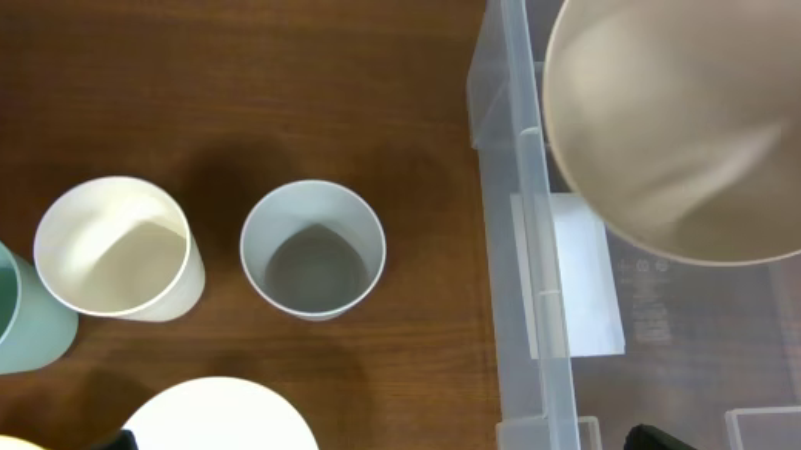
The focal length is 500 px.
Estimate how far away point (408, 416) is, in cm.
33.6
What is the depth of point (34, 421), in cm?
31.0
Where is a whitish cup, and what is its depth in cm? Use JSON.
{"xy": [117, 259], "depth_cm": 32.1}
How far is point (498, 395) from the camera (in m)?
0.34
